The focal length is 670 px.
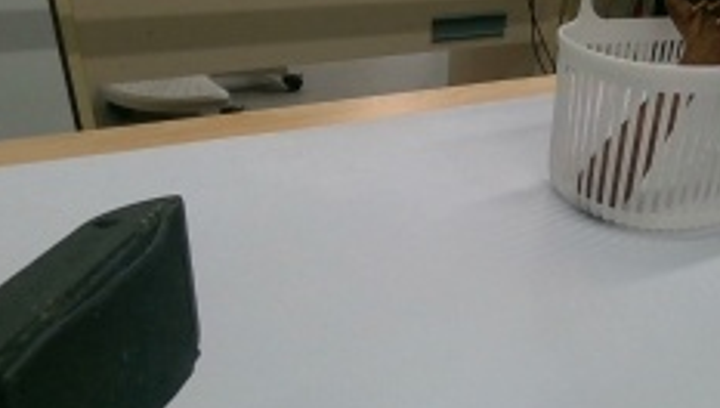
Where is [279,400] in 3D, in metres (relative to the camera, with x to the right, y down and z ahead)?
(-0.028, 0.071, 0.250)

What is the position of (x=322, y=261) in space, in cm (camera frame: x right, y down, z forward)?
(-1.7, 2.7, 32.8)

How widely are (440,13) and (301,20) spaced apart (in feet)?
1.117

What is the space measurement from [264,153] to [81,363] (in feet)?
1.217

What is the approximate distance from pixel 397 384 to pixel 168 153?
0.805 feet

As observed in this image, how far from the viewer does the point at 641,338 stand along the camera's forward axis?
27.2 cm

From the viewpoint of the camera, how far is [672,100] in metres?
0.301

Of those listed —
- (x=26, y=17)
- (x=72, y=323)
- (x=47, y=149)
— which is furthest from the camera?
(x=26, y=17)

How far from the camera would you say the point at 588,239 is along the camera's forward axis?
340 mm

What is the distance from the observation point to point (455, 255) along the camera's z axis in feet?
1.080

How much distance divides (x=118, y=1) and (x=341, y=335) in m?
1.244

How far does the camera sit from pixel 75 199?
382mm

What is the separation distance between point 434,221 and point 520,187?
2.63 inches

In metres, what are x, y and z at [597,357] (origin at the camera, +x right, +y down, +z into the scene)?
(0.096, 0.062, 0.263)

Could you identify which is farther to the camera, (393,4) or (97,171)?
(393,4)

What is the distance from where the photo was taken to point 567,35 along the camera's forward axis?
352mm

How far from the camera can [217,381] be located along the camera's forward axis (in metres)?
0.259

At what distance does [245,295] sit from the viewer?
0.305 meters

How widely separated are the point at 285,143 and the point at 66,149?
0.156 metres

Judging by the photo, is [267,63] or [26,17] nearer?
[26,17]

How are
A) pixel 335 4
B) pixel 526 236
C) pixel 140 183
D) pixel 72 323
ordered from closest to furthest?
pixel 72 323 → pixel 526 236 → pixel 140 183 → pixel 335 4

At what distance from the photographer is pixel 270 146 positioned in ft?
1.451

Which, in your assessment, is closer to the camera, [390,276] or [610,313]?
[610,313]
